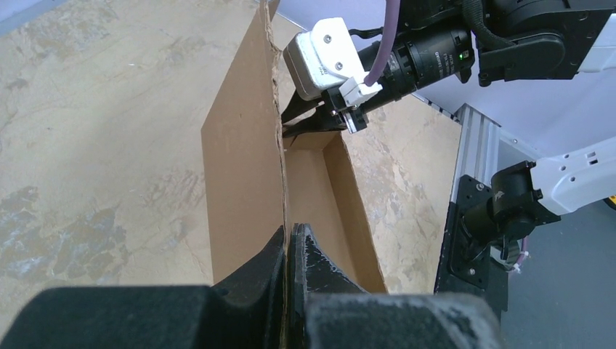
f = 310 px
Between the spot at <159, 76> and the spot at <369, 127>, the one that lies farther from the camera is the spot at <369, 127>.
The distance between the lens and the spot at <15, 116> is 0.377 m.
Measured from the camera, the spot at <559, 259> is 0.569 m away.
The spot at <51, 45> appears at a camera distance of 0.434 m.
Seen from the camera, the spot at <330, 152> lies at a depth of 0.470 m.
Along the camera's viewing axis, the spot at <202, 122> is 0.459 m out.
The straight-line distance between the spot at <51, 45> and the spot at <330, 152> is 0.424 m.
